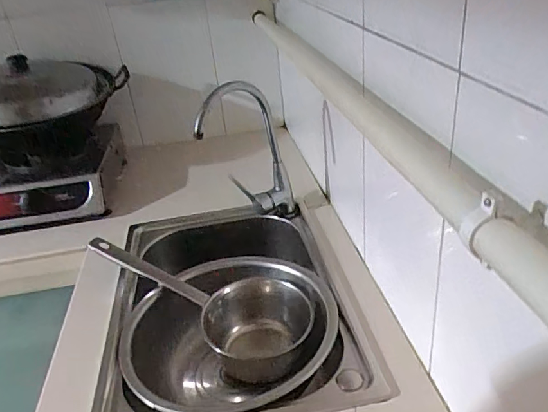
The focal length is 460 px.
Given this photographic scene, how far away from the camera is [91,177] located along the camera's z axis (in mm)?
951

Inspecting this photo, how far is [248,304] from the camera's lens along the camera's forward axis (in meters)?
0.818

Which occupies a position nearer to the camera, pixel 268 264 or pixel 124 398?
pixel 124 398

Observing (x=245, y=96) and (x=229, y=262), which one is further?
(x=245, y=96)

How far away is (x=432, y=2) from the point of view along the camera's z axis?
1003mm

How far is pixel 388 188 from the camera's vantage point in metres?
0.740

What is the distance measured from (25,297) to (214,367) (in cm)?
48.2

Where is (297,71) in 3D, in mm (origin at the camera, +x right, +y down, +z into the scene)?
(56, -320, 1102)

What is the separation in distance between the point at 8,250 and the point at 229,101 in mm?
622

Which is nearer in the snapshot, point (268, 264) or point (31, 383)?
point (268, 264)

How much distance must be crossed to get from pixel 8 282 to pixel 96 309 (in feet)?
0.613

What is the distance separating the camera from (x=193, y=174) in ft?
3.910

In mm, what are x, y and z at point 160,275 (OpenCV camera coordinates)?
(-191, 118, 779)

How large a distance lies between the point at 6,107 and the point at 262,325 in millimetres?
652

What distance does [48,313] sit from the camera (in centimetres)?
101.2

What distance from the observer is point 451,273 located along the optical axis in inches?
30.65

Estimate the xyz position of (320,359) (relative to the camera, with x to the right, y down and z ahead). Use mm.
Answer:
(63, 207, 624)

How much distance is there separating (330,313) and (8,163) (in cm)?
79.9

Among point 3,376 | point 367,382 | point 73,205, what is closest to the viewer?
point 367,382

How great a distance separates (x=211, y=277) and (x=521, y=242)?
2.030ft

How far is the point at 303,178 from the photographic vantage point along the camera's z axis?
142.5cm

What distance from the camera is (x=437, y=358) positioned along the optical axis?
782mm

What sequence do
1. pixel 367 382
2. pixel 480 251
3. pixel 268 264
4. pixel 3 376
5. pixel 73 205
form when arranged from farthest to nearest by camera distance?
1. pixel 3 376
2. pixel 73 205
3. pixel 268 264
4. pixel 367 382
5. pixel 480 251
